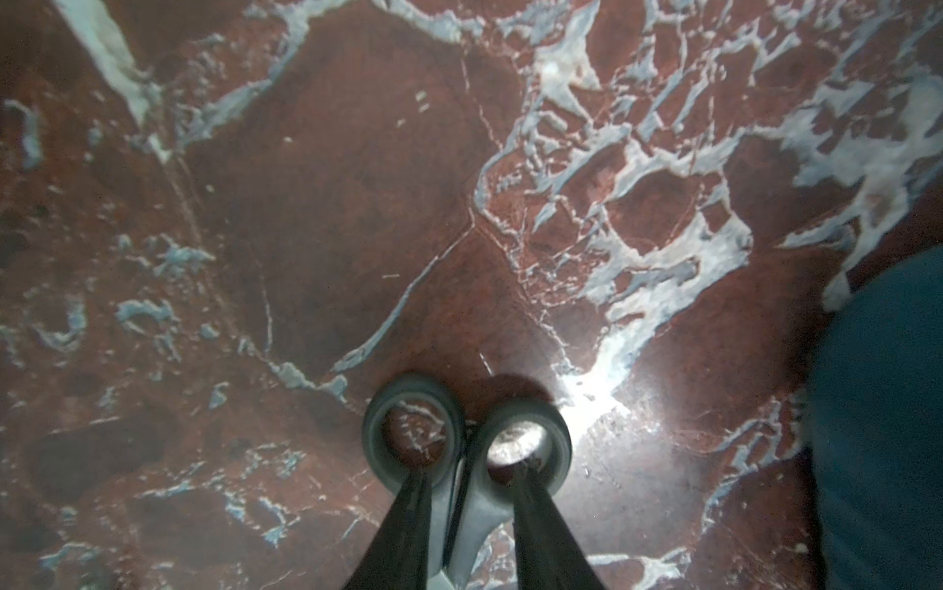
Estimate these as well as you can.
Operator: by how far is the scissors at (473, 502) above or below the gripper axis in the wrist cam image
Robot: down by 12 millimeters
Operator: What distance separates the scissors at (473, 502) from the camera?
[1] 102 millimeters
[2] 60 millimeters
Robot: [1]
